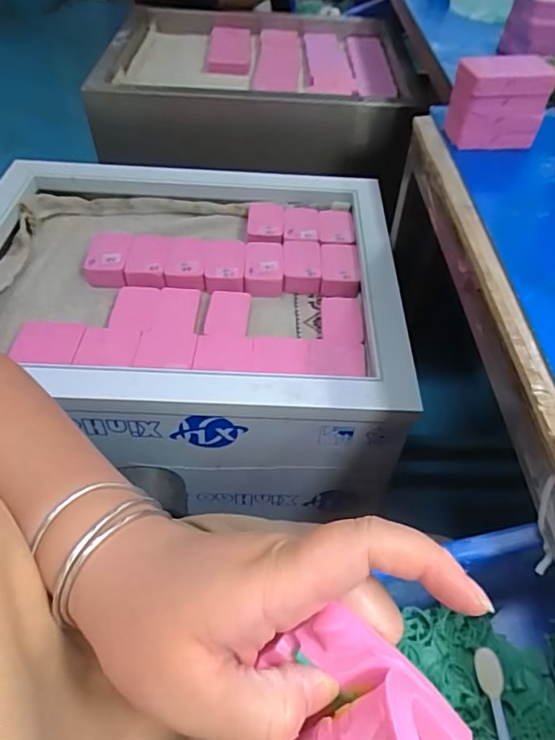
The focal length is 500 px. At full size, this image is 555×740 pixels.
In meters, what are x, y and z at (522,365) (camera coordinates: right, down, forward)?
(0.140, -0.003, 0.284)

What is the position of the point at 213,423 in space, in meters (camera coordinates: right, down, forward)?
(-0.059, 0.051, 0.475)

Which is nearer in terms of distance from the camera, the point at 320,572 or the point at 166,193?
the point at 320,572

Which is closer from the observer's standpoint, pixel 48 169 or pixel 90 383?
pixel 90 383

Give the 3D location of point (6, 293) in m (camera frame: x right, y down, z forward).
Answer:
(-0.304, -0.086, 0.574)

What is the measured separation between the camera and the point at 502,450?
105.3cm

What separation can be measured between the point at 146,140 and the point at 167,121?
0.07 meters

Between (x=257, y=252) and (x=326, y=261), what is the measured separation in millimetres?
84

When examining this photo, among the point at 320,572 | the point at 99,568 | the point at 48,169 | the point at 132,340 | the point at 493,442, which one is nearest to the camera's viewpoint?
the point at 320,572

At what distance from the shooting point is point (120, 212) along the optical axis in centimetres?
69.5

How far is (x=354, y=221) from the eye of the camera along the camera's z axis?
66.6 cm

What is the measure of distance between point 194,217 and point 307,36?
0.51 m

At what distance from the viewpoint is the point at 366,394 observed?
0.46m

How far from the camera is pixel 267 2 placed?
3.513ft

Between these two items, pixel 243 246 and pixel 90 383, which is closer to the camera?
pixel 90 383

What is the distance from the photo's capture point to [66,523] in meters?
0.21

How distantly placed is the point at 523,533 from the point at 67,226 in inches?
25.67

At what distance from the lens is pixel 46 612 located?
203 millimetres

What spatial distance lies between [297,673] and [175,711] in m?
0.04

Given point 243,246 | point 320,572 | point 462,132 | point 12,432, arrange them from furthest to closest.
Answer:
point 243,246, point 462,132, point 12,432, point 320,572

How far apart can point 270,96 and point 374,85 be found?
0.668 feet

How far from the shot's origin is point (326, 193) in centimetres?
68.8

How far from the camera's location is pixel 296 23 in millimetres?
958
